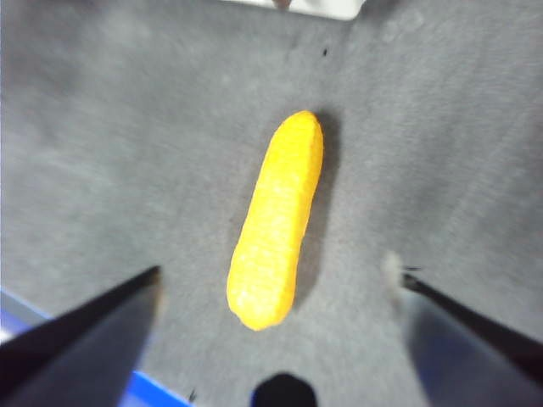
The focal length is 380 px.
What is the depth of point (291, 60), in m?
0.27
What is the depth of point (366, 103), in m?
0.25
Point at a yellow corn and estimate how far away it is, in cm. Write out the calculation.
Position in the image: (260, 287)
Edge pixels: (252, 328), (297, 113)
Size in the image = √((297 - 252)² + (328 - 113)²) = 220 px
Real size ≈ 13.7 cm
Depth = focal length × real size / size in the image = 380 × 13.7 / 220 = 23.7 cm
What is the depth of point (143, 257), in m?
0.29
